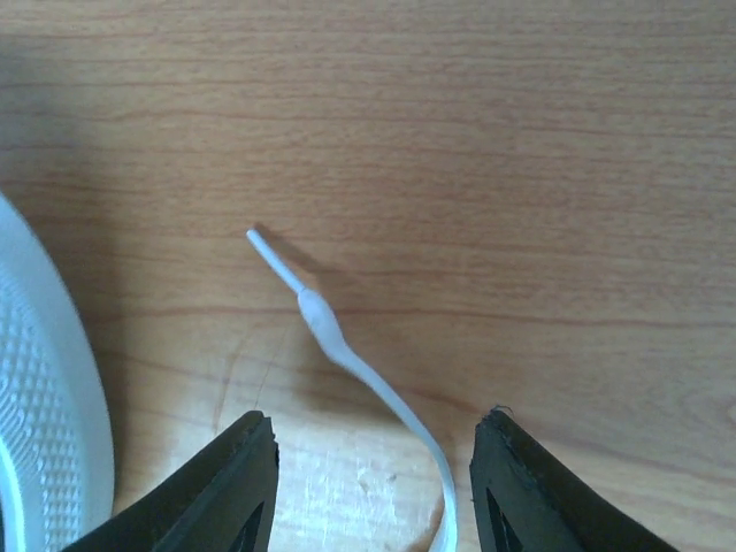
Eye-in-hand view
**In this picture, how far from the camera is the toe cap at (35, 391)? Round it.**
0.09 m

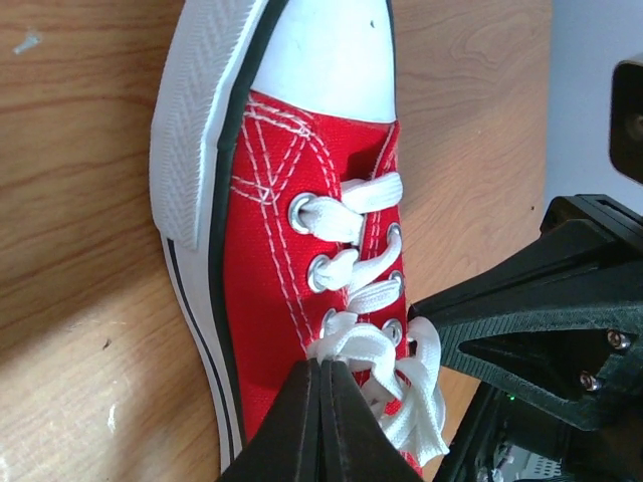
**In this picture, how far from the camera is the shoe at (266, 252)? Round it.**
0.09 m

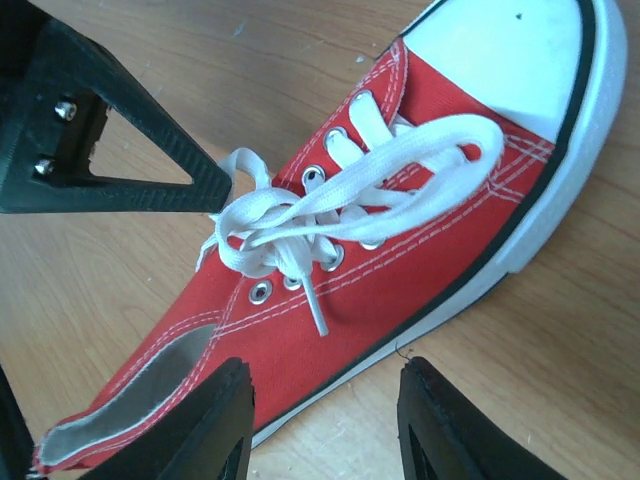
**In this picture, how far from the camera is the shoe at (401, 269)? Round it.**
0.12 m

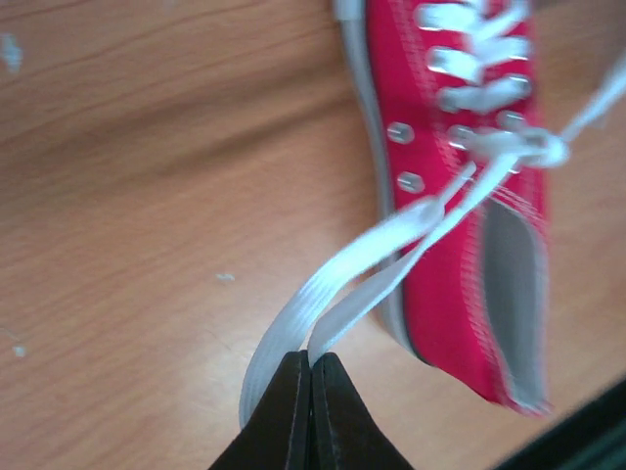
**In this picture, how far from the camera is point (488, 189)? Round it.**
0.15 m

